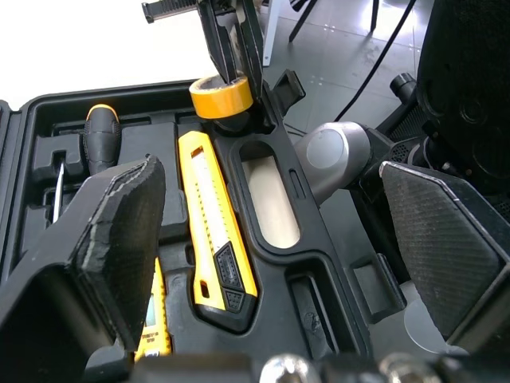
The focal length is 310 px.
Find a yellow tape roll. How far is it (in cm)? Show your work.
Position in the image: (217, 100)
Edge pixels: (194, 103), (248, 88)
Apparent span = √((248 − 194)² + (103 − 88)²) = 56 px
Actual span ≈ 4.3 cm
Distance = focal length × actual span / apparent span = 310 × 4.3 / 56 = 23.8 cm
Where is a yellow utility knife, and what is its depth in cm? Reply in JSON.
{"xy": [224, 283], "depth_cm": 18.7}
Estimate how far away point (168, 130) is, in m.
0.248
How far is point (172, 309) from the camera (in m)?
0.178
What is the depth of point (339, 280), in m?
0.191
